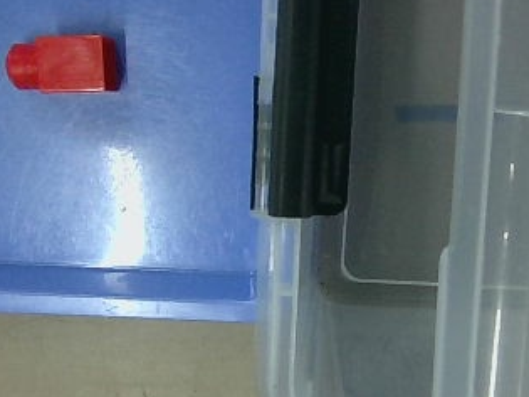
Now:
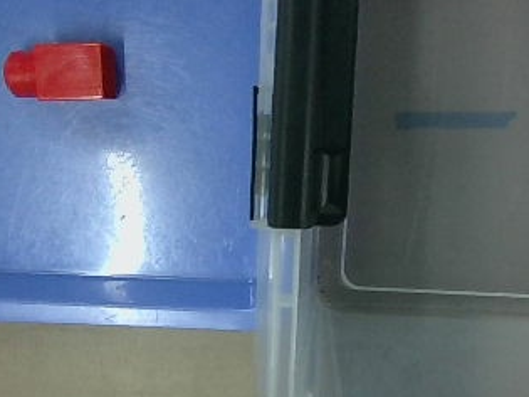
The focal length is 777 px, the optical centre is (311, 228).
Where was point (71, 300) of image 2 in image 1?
[72, 291]
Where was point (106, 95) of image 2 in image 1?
[108, 87]
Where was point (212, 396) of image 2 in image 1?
[213, 387]
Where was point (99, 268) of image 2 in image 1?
[100, 260]
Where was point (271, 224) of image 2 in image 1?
[271, 213]
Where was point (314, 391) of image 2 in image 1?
[314, 379]
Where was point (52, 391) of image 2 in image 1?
[54, 382]
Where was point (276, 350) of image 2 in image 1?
[276, 338]
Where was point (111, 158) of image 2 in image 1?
[113, 151]
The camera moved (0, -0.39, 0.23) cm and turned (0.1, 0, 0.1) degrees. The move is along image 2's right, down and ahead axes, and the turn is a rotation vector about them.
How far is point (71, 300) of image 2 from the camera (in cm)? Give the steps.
Same point in image 1: (72, 291)
Lens distortion: small
Corrected for the turn = (72, 291) rotated by (-0.1, 0, -0.1) degrees = (72, 293)
Disparity in y = 293 − 300 = -7 px, too small to triangulate
Depth ≈ 46.3 cm
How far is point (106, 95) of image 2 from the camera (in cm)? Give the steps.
Same point in image 1: (108, 87)
Lens distortion: small
Corrected for the turn = (108, 87) rotated by (-0.1, 0, -0.1) degrees = (108, 89)
Disparity in y = 89 − 95 = -6 px, too small to triangulate
Depth ≈ 44.4 cm
